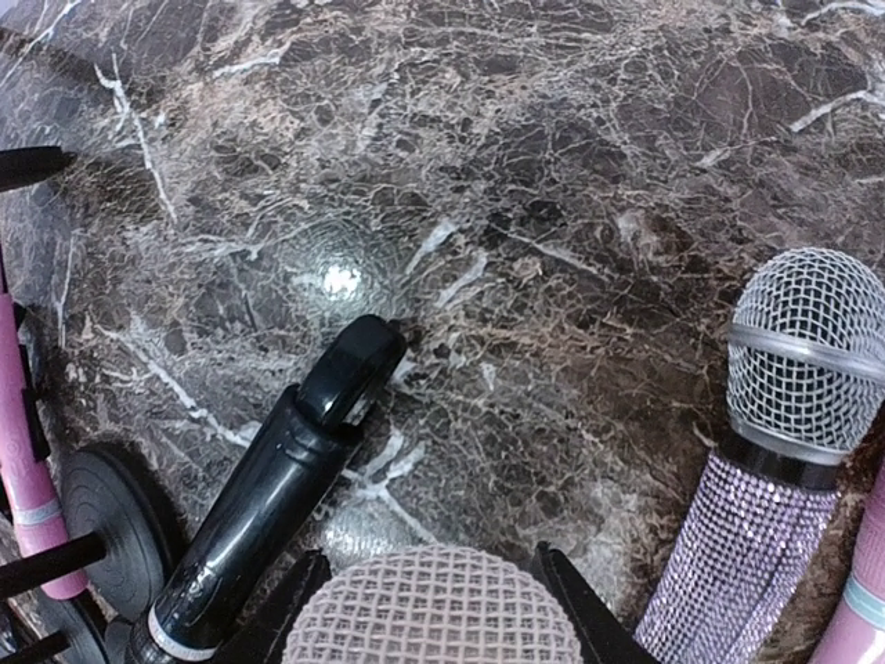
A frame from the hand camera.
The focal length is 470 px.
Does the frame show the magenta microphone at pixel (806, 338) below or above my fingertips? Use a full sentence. The magenta microphone at pixel (806, 338) appears above the fingertips in the frame.
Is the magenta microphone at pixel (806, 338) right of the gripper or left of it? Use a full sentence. Horizontally, the magenta microphone at pixel (806, 338) is offset from the gripper to the right.
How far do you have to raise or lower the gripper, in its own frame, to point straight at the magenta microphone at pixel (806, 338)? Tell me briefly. It's 5.0 cm up in the gripper's frame.
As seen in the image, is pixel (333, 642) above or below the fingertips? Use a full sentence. Pixel (333, 642) appears below the fingertips in the image.
